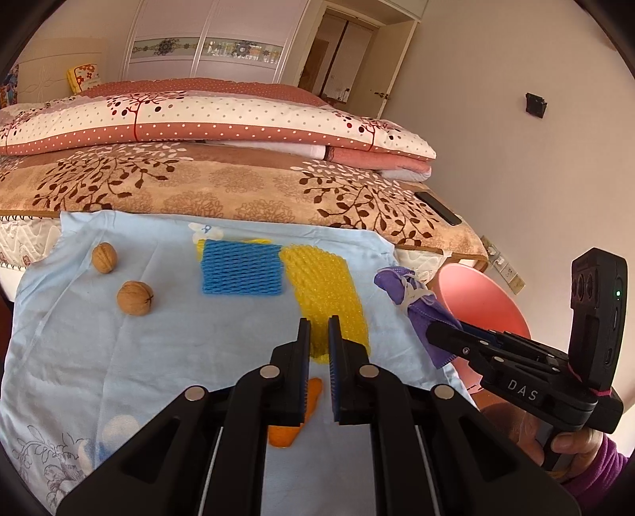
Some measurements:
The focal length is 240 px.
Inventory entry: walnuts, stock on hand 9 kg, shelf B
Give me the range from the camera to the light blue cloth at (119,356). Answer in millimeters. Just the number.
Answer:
148
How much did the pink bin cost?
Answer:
I can't tell the price of the pink bin from a photo.
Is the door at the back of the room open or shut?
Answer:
The door at the back is open.
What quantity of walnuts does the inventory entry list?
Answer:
9 kg
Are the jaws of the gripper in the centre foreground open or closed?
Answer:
They are nearly closed, with only a narrow gap between the tips.
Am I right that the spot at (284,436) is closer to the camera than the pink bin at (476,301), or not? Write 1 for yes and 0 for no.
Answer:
1
